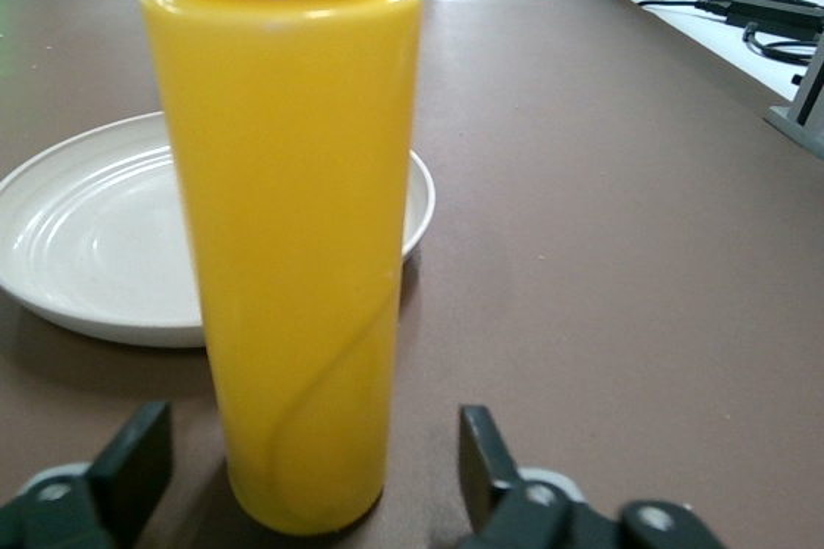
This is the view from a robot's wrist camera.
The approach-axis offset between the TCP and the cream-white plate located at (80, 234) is 99 mm.
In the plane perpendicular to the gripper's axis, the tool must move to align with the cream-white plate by 113 mm left and 40 mm up.
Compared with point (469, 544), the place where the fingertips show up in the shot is higher.
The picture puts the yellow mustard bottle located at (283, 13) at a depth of 77 mm.
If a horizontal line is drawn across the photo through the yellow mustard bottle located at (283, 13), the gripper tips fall below it.
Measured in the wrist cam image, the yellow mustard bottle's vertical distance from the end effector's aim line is 97 mm up.
